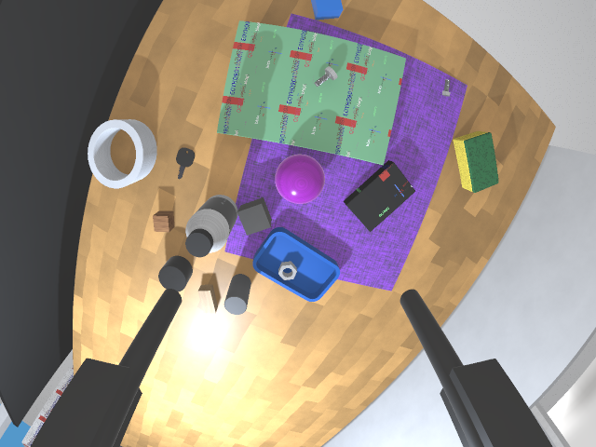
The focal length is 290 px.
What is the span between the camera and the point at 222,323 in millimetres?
501

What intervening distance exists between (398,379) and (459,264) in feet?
1.363

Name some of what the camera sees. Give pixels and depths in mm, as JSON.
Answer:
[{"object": "tray", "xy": [305, 261], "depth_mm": 461}, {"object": "cube", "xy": [254, 216], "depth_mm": 398}, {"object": "ball", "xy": [300, 179], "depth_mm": 355}, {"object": "box", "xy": [379, 196], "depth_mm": 411}, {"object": "bottle", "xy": [210, 225], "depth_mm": 329}, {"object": "book", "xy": [304, 109], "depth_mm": 366}]

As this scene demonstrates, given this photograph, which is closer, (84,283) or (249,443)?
(84,283)

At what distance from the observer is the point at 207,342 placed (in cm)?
51.5

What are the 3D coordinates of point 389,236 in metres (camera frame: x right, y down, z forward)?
(0.149, 0.020, 0.458)

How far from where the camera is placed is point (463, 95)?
0.386 m

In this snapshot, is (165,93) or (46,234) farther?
(46,234)

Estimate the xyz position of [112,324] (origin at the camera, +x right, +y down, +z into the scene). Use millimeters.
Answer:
(-386, 210, 498)

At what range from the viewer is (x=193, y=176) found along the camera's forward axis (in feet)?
1.355

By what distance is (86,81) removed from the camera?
1.559ft

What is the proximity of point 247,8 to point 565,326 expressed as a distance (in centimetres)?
73.2

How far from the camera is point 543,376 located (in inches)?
13.20

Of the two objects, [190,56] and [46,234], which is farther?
[46,234]

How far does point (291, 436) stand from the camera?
0.640 metres

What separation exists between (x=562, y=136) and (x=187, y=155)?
194.8cm

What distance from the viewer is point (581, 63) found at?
102.3cm

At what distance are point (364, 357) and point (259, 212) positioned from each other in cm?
37.6
